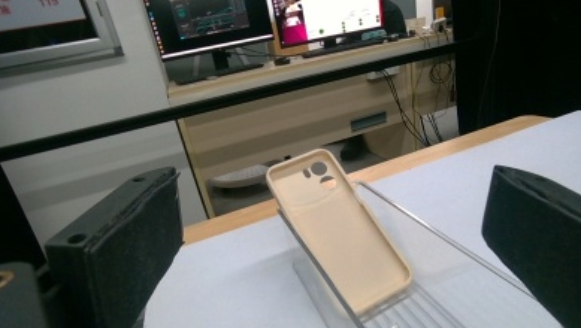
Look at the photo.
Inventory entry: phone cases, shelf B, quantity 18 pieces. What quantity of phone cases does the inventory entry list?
The entry lists 18 pieces.
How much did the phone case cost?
Can't tell from the photo.
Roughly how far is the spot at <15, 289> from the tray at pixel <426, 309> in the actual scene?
0.292 meters.
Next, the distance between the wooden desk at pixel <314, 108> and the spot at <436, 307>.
1.357 meters.
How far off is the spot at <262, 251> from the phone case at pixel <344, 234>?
0.122 meters.
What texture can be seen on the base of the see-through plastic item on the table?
It has a row of parallel ridges.
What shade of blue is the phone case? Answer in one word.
Beige
